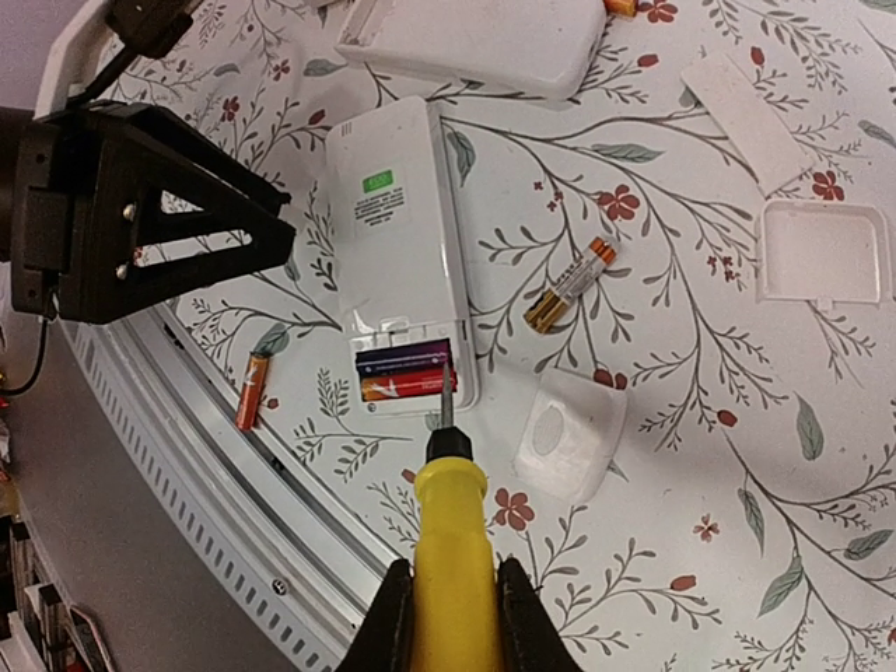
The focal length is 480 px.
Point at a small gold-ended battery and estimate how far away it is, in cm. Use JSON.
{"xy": [580, 276], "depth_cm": 17.1}
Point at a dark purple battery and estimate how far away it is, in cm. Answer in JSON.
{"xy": [434, 353], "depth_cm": 18.9}
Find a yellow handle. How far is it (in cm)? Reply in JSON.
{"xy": [455, 601], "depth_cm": 7.5}
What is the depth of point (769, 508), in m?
0.149
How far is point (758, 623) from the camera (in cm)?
14.6
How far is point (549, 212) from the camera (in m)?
0.186
